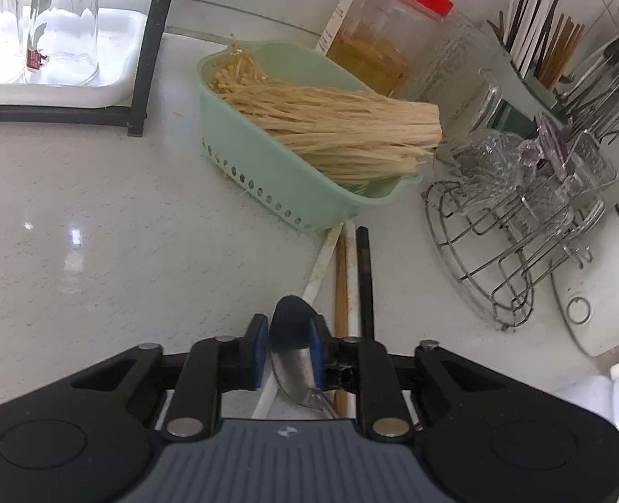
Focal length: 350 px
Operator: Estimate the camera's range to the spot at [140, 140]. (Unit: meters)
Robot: 0.204 meters
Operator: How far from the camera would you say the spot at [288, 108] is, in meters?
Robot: 0.192 meters
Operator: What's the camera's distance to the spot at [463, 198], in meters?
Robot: 0.342 meters
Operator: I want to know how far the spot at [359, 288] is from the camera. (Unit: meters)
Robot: 0.221 meters
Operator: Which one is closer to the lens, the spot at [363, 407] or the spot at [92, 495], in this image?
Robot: The spot at [92, 495]
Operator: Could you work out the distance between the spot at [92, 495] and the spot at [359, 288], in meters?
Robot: 0.196 meters
